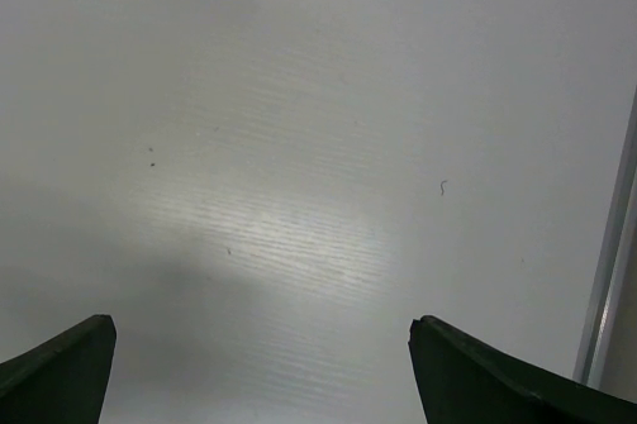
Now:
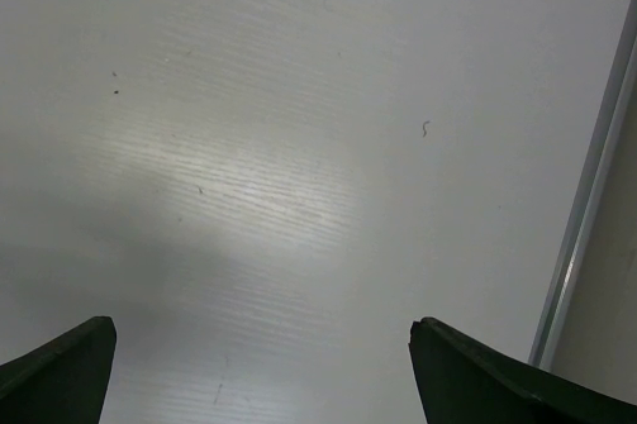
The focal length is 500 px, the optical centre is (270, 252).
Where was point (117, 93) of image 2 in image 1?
[153, 165]
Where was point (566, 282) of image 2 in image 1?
[601, 331]
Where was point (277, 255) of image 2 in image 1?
[302, 310]
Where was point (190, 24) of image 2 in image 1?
[218, 102]
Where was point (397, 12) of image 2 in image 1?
[409, 81]
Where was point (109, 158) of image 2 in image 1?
[145, 224]
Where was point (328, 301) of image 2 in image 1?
[353, 355]
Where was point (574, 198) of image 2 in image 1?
[601, 249]
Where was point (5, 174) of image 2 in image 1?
[53, 239]
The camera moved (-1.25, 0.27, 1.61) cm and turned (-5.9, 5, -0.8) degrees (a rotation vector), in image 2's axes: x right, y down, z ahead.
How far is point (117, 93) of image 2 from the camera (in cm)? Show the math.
Same point in image 1: (153, 165)
Lens distortion: small
Corrected for the turn = (153, 165) rotated by (5.9, -5, 0.8) degrees = (104, 106)
Parallax in x = 104 - 117 = -13 px
Pixels from centre = 104 - 270 = -166 px
Depth = (focal length * move right - pixels from centre * move ahead) / parallax = (500 * (-1.25) - (-166) * 1.61) / (-13) = (-625 - (-267.26)) / (-13) = -357.74 / (-13) = 27.5 cm
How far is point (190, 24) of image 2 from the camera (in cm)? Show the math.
Same point in image 1: (218, 102)
Lens distortion: small
Corrected for the turn = (218, 102) rotated by (5.9, -5, 0.8) degrees = (173, 40)
Parallax in x = 173 - 190 = -17 px
Pixels from centre = 173 - 270 = -97 px
Depth = (focal length * move right - pixels from centre * move ahead) / parallax = (500 * (-1.25) - (-97) * 1.61) / (-17) = (-625 - (-156.17)) / (-17) = -468.83 / (-17) = 27.6 cm
